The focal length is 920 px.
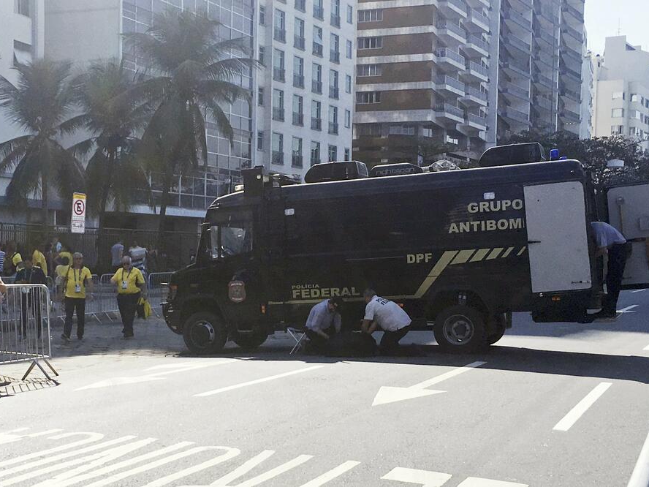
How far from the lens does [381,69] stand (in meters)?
79.4

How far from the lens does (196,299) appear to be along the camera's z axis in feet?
54.5

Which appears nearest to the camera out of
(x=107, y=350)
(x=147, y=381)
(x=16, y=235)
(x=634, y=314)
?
(x=147, y=381)

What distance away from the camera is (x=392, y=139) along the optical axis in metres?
79.2

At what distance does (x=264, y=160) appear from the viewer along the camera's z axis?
62.5 m

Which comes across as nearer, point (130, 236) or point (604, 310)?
point (604, 310)

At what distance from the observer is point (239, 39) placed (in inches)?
1676

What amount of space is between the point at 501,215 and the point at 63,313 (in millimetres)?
12006

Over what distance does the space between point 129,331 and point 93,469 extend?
13.2 metres

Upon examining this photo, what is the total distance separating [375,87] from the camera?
79.5 m

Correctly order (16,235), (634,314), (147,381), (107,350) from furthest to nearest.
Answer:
(16,235), (634,314), (107,350), (147,381)

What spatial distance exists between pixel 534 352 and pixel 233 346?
5986 millimetres

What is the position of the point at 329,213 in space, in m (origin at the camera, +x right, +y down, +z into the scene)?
(0.08, -0.51, 15.60)

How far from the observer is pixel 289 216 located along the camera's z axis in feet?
52.1

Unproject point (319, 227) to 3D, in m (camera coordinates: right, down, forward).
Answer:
(-0.09, -0.27, 15.67)

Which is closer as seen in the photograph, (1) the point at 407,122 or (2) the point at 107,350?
(2) the point at 107,350

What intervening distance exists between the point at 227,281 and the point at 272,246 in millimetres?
1102

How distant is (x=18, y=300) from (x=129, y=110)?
31.4 meters

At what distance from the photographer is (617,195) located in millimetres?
15376

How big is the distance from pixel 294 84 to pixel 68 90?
973 inches

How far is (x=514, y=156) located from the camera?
15.0m

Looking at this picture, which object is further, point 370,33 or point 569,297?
point 370,33

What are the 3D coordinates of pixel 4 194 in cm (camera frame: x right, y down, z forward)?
(-1595, -242, 4625)
